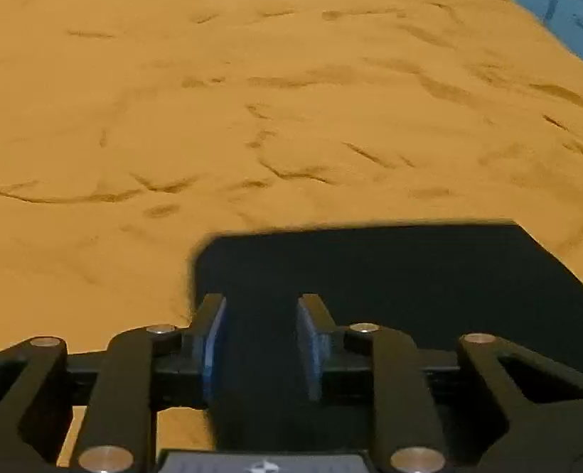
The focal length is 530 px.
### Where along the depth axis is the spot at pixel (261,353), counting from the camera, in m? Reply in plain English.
Estimated at 0.256 metres.

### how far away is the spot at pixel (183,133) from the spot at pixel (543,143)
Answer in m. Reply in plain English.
I'd say 0.368 metres.

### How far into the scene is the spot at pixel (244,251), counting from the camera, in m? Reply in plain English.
The depth is 0.312 metres.

